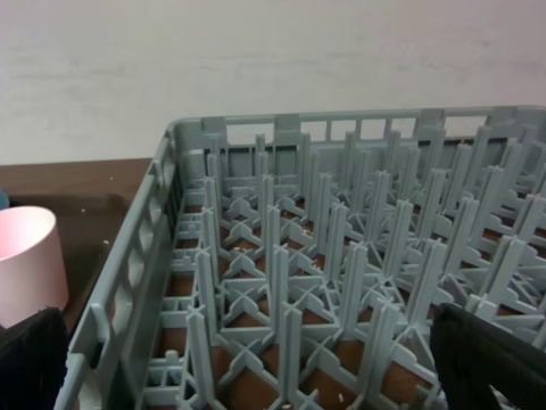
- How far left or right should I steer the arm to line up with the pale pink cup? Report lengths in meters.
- Left by 0.164 m
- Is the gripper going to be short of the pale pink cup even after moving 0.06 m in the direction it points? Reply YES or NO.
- YES
